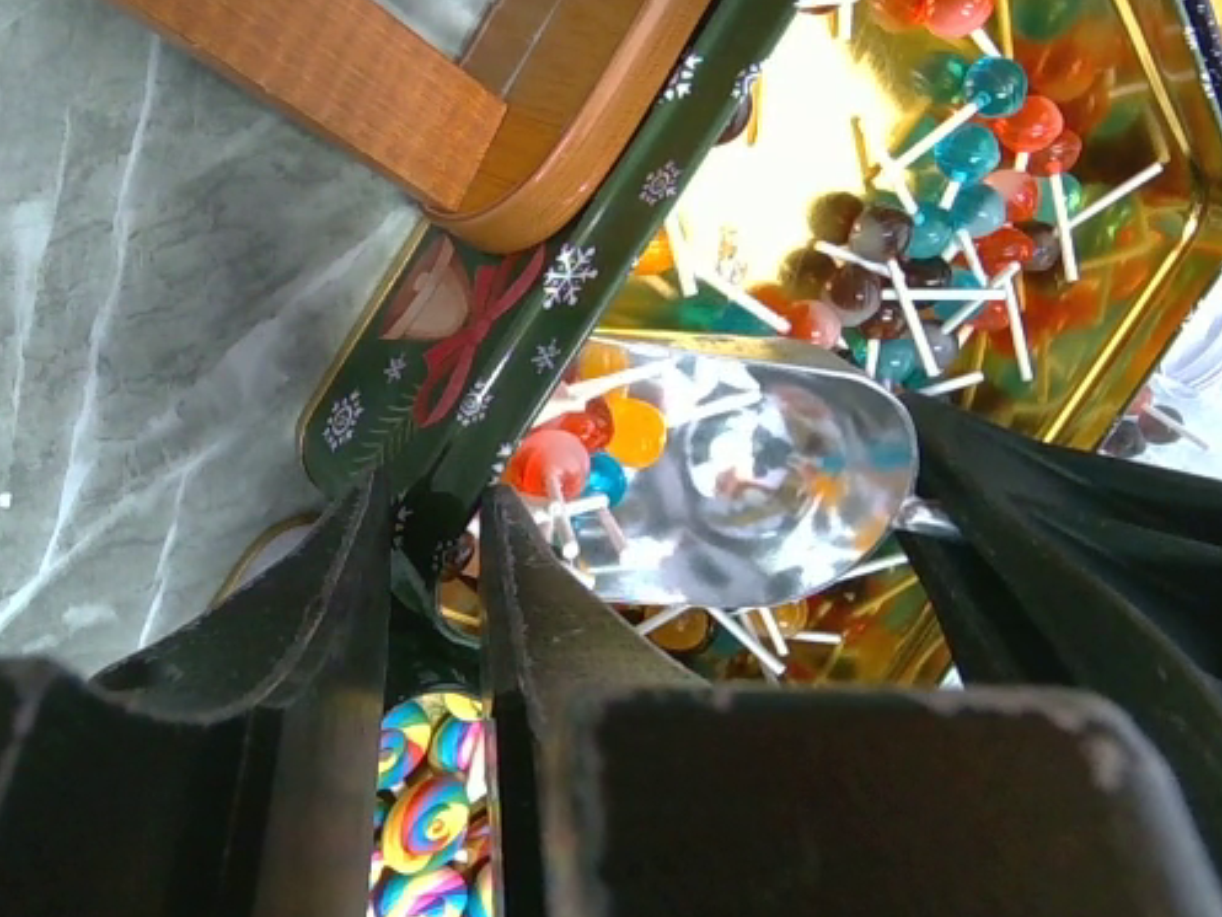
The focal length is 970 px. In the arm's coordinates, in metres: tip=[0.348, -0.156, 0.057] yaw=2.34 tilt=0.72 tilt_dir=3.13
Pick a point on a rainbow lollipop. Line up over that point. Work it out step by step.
Rainbow lollipop: pixel (424, 832)
Going straight down, the gripper lands at: (440, 499)
Offset right in the image ≈ 0.013 m
Offset up in the image ≈ -0.107 m
Image right, in the arm's axes = (cos(yaw), sin(yaw)) = (cos(2.34), sin(2.34)) = (-0.696, 0.718)
Image up, in the arm's axes = (-sin(yaw), cos(yaw)) = (-0.718, -0.696)
Move = offset right × image right + offset up × image up = 0.013 × (-0.696, 0.718) + (-0.107) × (-0.718, -0.696) = (0.068, 0.084) m
New position = tip + move = (0.348, -0.156) + (0.068, 0.084) = (0.416, -0.072) m
Length of the move = √(0.068² + 0.084²) = 0.108 m
Lined up to begin with (within 0.02 m)? 0.108 ≥ 0.02, so no
